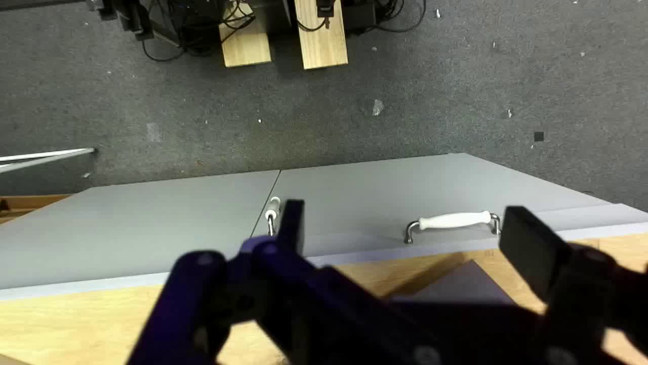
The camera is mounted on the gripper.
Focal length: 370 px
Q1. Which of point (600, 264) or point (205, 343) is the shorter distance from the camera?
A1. point (205, 343)

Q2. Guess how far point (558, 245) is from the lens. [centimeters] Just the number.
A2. 12.7

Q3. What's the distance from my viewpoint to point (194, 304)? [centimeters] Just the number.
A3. 9.3

